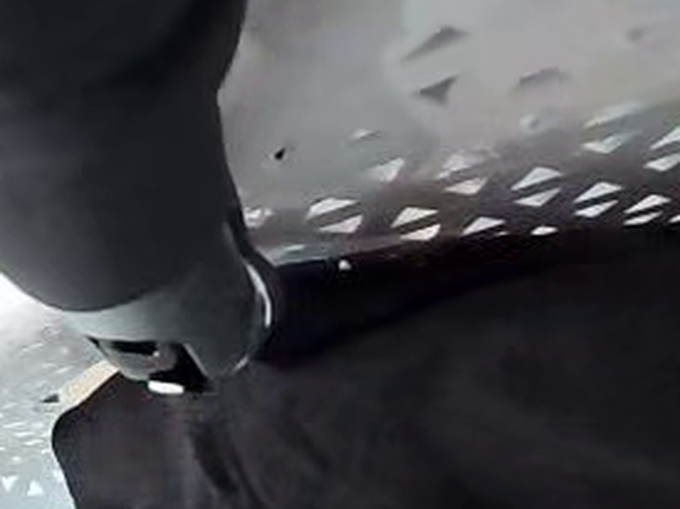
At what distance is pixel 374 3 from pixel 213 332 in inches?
1.80

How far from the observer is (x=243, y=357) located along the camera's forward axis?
0.357 ft

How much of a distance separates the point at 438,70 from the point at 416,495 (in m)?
0.109

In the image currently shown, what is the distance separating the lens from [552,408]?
156 mm

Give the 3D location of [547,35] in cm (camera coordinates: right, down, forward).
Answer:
(2.2, -2.4, 8.5)

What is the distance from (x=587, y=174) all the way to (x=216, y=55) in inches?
4.18

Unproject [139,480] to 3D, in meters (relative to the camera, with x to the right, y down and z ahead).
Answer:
(-0.058, 0.066, 0.212)

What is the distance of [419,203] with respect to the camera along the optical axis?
0.504ft

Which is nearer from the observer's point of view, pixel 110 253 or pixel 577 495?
pixel 110 253

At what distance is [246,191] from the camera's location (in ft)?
0.428

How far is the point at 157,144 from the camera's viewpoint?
62mm

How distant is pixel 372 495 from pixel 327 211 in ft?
0.226

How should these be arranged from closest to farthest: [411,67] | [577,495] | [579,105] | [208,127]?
[208,127] < [411,67] < [579,105] < [577,495]

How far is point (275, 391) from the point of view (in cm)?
18.9

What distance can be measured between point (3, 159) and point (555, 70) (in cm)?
6.6

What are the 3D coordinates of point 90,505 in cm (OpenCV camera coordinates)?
(-7.5, 7.6, 21.6)

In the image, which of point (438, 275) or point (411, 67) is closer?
point (411, 67)

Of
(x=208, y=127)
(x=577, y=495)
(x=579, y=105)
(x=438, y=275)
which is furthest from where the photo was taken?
(x=438, y=275)

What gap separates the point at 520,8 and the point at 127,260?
4.7cm

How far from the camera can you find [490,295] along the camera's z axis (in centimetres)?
17.1

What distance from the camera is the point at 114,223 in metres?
0.067

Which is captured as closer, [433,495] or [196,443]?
[433,495]

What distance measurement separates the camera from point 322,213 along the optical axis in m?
0.149
